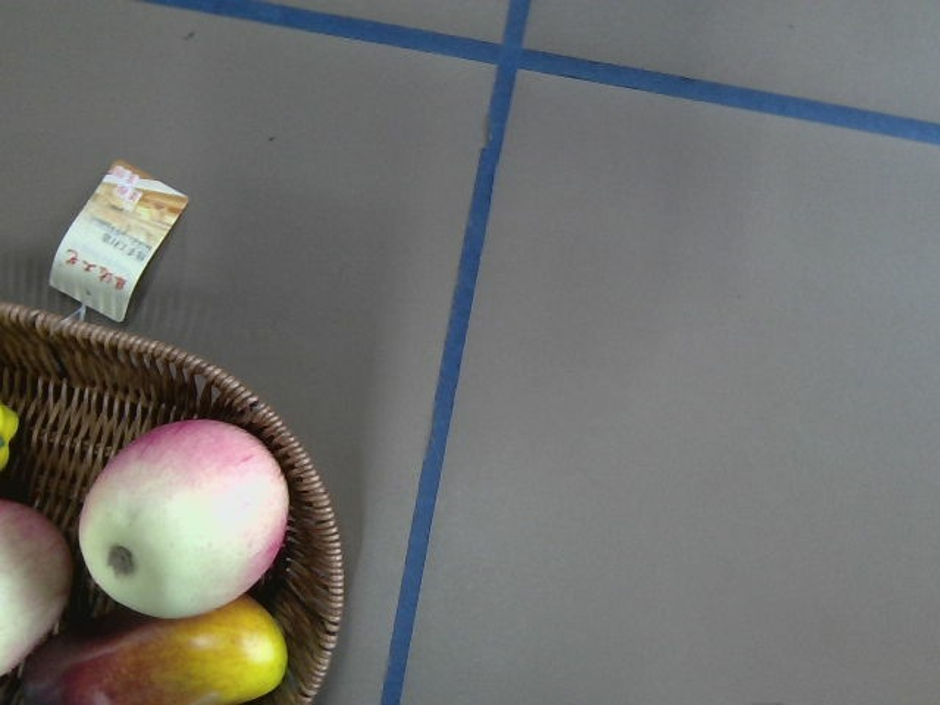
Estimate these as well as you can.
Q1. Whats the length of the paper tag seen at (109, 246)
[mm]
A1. My estimate is 71 mm.

